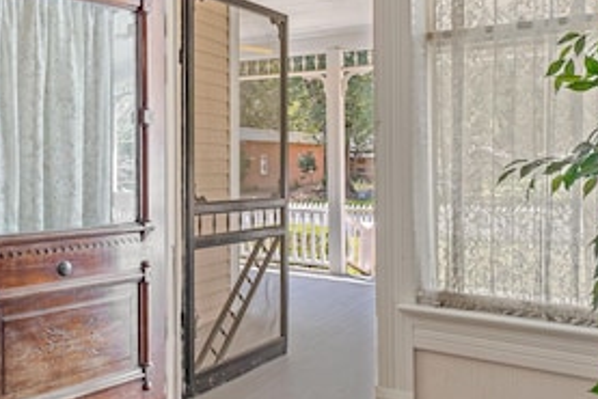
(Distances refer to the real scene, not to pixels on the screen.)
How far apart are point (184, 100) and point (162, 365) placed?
4.44 ft

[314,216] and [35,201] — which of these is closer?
[35,201]

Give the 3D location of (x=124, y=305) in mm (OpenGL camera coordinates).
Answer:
(-835, -495, -2827)

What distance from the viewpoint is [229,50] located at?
3969mm

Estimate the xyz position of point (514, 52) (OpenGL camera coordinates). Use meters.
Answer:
(0.73, 0.53, -2.31)

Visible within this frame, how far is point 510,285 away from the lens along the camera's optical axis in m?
2.39

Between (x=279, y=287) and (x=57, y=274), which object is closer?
(x=57, y=274)

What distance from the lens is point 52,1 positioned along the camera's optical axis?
2473 mm

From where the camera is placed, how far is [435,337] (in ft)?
8.14

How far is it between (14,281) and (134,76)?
3.63 ft

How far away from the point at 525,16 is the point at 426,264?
37.9 inches

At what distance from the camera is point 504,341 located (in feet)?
7.80

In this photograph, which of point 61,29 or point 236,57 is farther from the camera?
point 236,57

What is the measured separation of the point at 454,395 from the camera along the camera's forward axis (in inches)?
97.7

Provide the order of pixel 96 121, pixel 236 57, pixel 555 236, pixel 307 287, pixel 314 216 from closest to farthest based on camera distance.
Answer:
pixel 555 236 < pixel 96 121 < pixel 236 57 < pixel 307 287 < pixel 314 216

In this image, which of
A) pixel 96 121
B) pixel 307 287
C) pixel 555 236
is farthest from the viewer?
pixel 307 287

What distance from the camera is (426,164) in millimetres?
2464

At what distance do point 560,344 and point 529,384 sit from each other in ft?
0.62

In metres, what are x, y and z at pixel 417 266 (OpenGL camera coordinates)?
(0.42, -0.24, -2.51)

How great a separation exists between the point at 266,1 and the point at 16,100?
14.1 ft

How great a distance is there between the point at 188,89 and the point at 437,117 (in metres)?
1.34

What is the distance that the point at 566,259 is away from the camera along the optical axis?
7.59ft

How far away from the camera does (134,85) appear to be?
2822 mm
